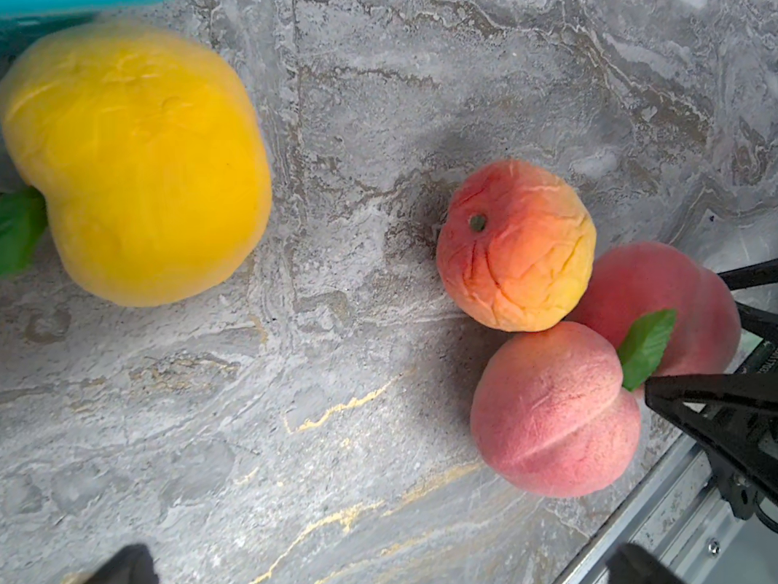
If this photo were cut into a left photo and a right photo, which one, left or right, would the blushed peach @ x=553, y=416 mostly fit into?
right
Which border of the frame, left or right, lies nearest the blushed peach @ x=553, y=416?
right
